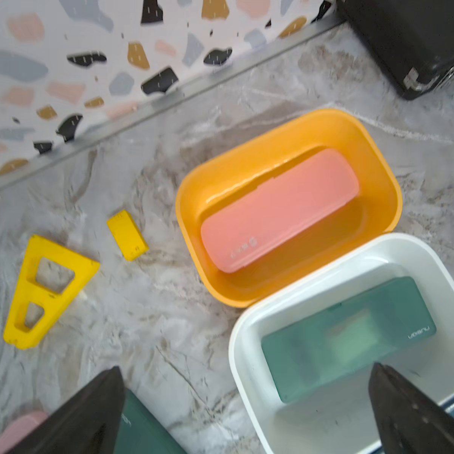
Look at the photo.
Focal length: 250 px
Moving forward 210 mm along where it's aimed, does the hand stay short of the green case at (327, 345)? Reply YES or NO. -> NO.
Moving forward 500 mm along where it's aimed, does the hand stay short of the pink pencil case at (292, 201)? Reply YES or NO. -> NO.
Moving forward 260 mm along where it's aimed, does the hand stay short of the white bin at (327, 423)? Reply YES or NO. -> NO.
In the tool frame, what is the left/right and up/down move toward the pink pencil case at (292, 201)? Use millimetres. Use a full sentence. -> The in-plane displacement from the gripper axis to the pink pencil case at (292, 201) amounts to 60 mm to the right and 24 mm down.
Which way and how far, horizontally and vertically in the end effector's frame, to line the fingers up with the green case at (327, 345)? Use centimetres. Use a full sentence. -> The sideways and vertical offset from the gripper's axis to the green case at (327, 345) is 9.4 cm to the right and 15.3 cm down.
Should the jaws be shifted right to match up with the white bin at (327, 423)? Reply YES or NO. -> YES.
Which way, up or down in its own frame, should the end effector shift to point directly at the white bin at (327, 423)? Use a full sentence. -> For pointing at the white bin at (327, 423), the required vertical shift in the gripper's frame is down.
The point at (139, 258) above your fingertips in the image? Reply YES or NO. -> YES.
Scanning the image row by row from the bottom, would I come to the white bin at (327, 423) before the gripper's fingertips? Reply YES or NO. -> YES.
